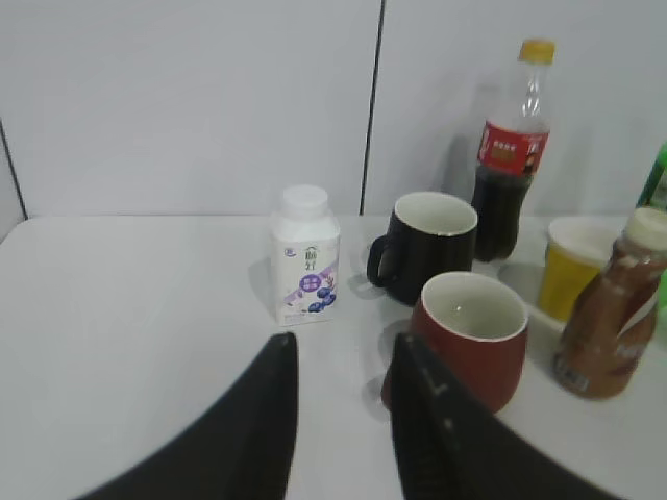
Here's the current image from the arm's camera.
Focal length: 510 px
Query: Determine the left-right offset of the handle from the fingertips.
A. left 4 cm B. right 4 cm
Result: B. right 4 cm
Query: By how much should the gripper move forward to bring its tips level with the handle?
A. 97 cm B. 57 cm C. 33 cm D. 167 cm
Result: C. 33 cm
